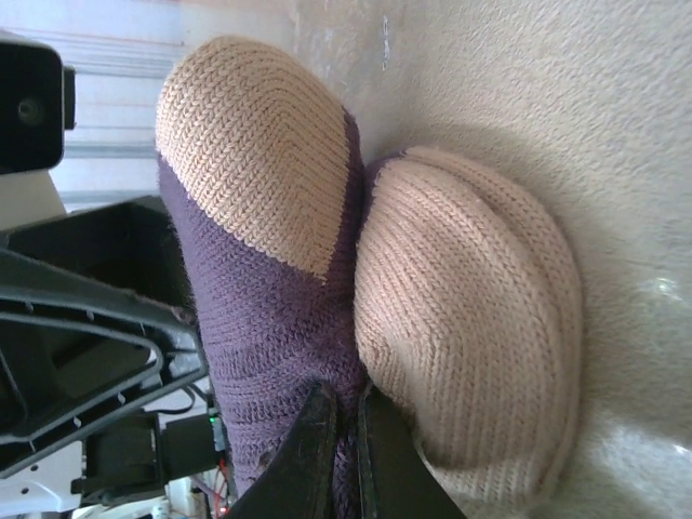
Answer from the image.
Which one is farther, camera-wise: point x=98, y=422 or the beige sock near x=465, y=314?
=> Point x=98, y=422.
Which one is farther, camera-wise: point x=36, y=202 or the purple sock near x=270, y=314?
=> Point x=36, y=202.
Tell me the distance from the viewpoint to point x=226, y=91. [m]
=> About 0.074 m.
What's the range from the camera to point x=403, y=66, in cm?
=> About 9.8 cm.
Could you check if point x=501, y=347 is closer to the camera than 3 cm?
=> Nope.
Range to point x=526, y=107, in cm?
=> About 6.8 cm.
